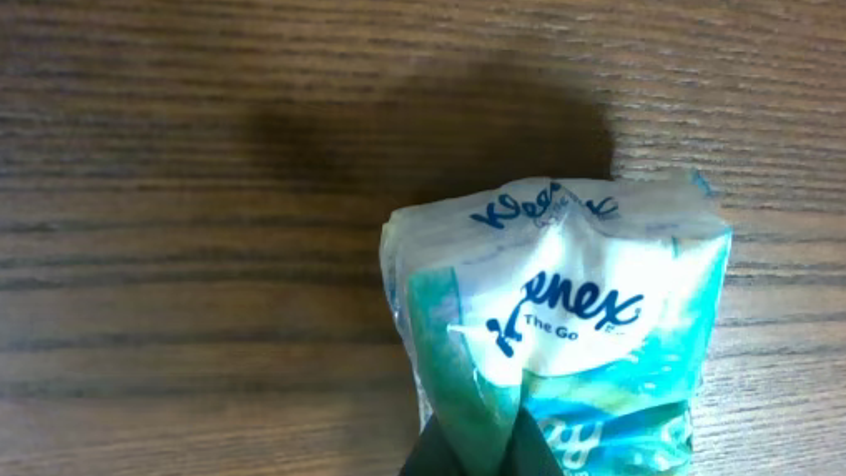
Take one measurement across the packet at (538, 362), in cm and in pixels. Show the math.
True span: about 4.6 cm
Edges: (413, 366), (703, 357)
Span in the image = sqrt((703 - 413)^2 + (366 - 357)^2) = 290 px
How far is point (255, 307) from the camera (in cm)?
9.0
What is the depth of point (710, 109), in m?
0.103
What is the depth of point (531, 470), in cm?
7.1
